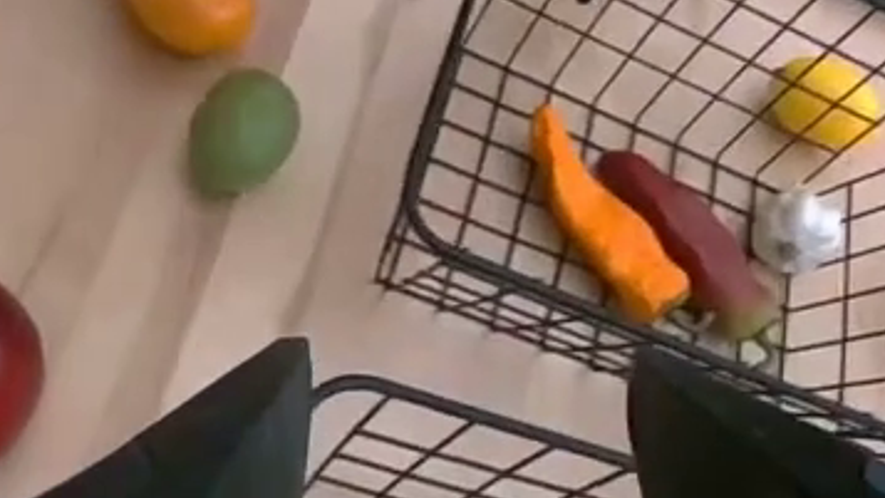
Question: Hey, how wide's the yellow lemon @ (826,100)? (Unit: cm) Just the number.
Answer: 6.8

